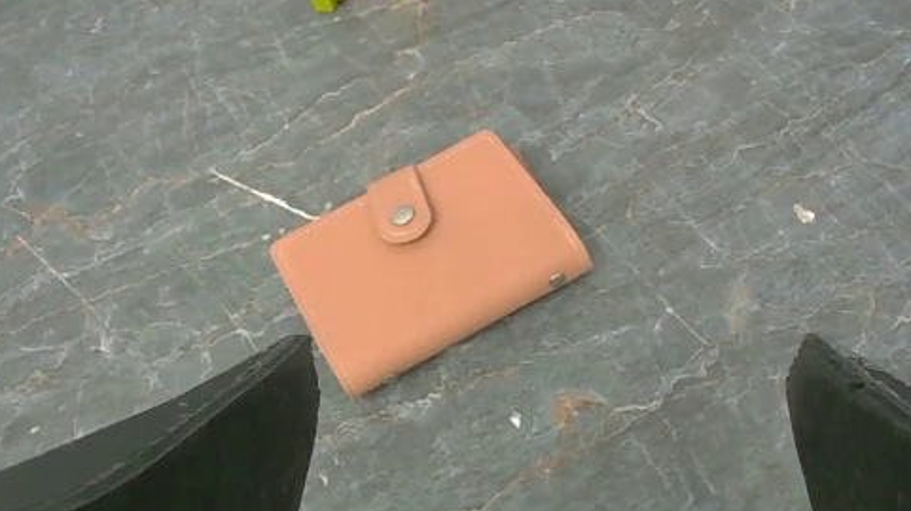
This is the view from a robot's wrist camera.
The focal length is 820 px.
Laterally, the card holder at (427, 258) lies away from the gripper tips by 0.05 meters to the left.
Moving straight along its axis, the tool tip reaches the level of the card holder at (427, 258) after 0.12 meters.
